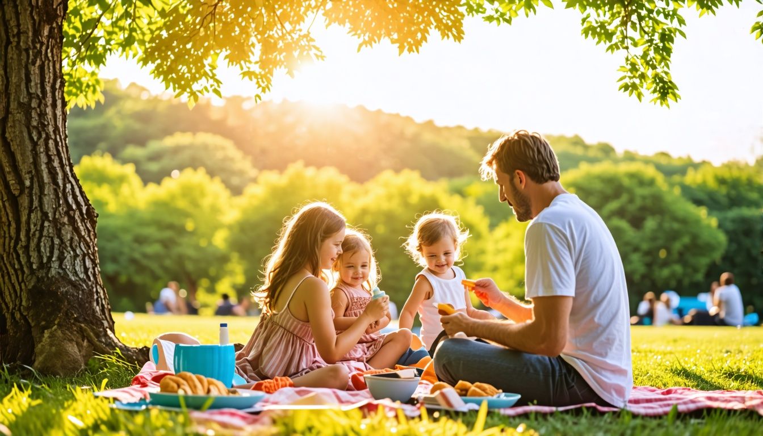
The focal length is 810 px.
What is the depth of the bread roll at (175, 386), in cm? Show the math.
Edge pixels: (159, 385), (189, 387)
True size ≈ 13.4 cm
Size in pixels = sqrt((189 - 159)^2 + (387 - 385)^2) = 30 px
Distance = focal length * true size / size in pixels = 810 * 13.4 / 30 = 361.8 cm
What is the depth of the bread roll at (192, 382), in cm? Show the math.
Edge pixels: (175, 375), (208, 383)
True size ≈ 14.7 cm
Size in pixels = sqrt((208 - 175)^2 + (383 - 375)^2) = 34 px
Distance = focal length * true size / size in pixels = 810 * 14.7 / 34 = 350.2 cm
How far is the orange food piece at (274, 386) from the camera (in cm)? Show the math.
Edge pixels: (250, 389), (290, 379)
True size ≈ 22.5 cm
Size in pixels = sqrt((290 - 250)^2 + (389 - 379)^2) = 41 px
Distance = focal length * true size / size in pixels = 810 * 22.5 / 41 = 444.5 cm
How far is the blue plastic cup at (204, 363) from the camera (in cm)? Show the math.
Edge pixels: (173, 366), (235, 366)
True size ≈ 31.3 cm
Size in pixels = 235 - 173 = 62 px
Distance = focal length * true size / size in pixels = 810 * 31.3 / 62 = 408.9 cm
